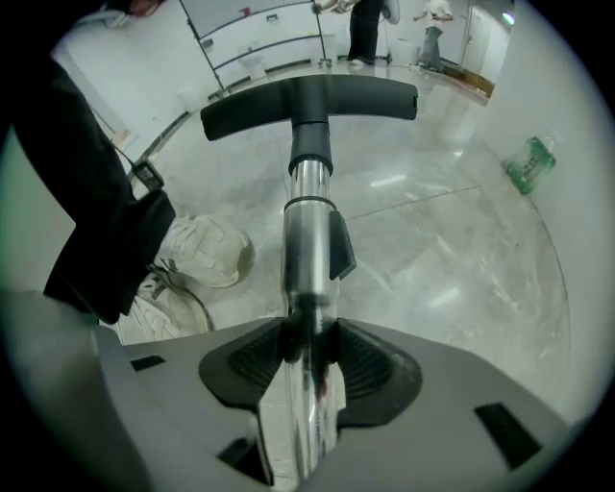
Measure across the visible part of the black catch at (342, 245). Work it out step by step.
Actual size ≈ 4.7 cm
Edge pixels: (342, 216), (342, 278)
Size in pixels = 278 − 216 = 62 px
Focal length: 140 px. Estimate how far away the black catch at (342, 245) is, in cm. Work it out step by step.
Depth = focal length × actual size ÷ size in pixels = 140 × 4.7 ÷ 62 = 10.6 cm
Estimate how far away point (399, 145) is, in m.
0.274
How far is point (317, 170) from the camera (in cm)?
11.5
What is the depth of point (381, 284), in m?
0.191
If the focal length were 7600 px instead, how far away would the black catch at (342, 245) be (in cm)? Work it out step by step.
Depth = focal length × actual size ÷ size in pixels = 7600 × 4.7 ÷ 62 = 576.1 cm
